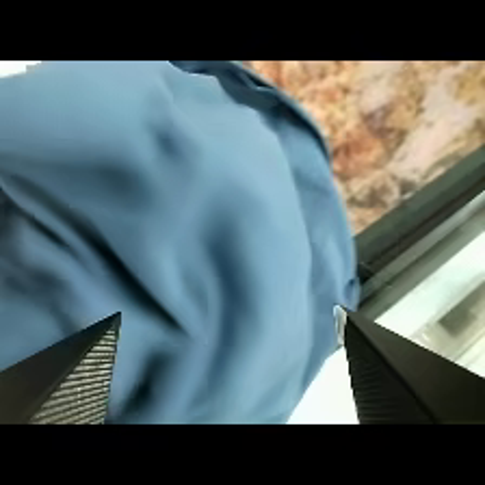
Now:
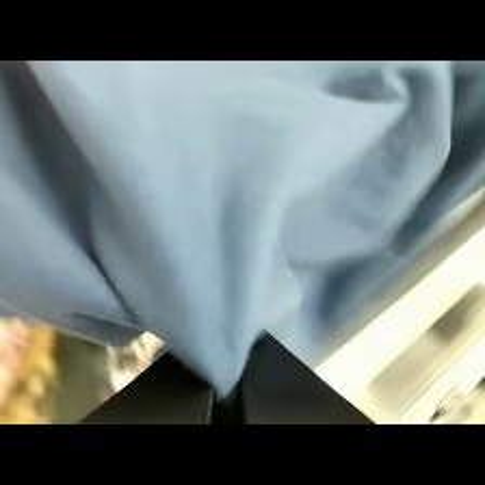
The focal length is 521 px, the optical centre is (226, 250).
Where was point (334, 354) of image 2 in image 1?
[326, 360]
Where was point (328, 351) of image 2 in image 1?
[319, 358]
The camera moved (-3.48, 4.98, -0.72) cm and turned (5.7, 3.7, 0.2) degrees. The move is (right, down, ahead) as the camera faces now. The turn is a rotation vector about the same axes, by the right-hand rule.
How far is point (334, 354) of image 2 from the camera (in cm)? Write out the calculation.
Match in image 1: (326, 360)
Lens distortion: small
Corrected for the turn = (326, 360) rotated by (-5.7, -3.7, -0.2) degrees = (294, 414)
Disparity in y = 414 - 354 = 60 px
Pixels from centre = 414 - 250 = 164 px
Depth = (focal length * move down - pixels from centre * move ahead) / disparity = (521 * 4.98 - 164 * (-0.72)) / 60 = (2594.58 - (-118.08)) / 60 = 2712.66 / 60 = 45.2 cm
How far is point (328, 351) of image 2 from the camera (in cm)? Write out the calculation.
Match in image 1: (319, 358)
Lens distortion: small
Corrected for the turn = (319, 358) rotated by (-5.7, -3.7, -0.2) degrees = (287, 412)
Disparity in y = 412 - 351 = 61 px
Pixels from centre = 412 - 250 = 162 px
Depth = (focal length * move down - pixels from centre * move ahead) / disparity = (521 * 4.98 - 162 * (-0.72)) / 61 = (2594.58 - (-116.64)) / 61 = 2711.22 / 61 = 44.4 cm
